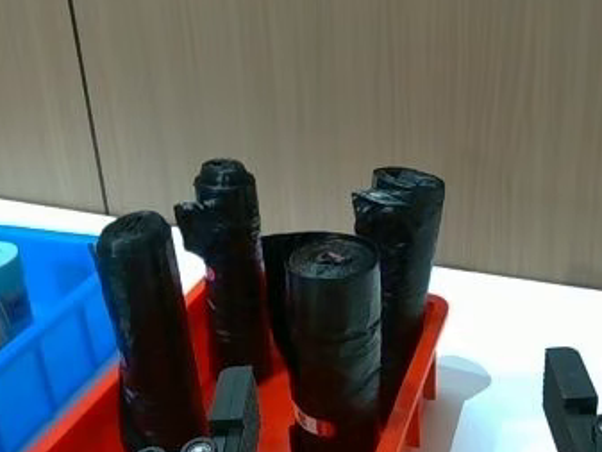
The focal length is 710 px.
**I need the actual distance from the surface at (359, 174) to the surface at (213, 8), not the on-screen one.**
approx. 20.1 cm

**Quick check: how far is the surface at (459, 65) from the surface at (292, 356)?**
approx. 31.0 cm

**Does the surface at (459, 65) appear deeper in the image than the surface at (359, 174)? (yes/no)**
no

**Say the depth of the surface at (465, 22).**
approx. 54.3 cm

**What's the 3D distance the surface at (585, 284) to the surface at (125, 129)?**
approx. 47.2 cm

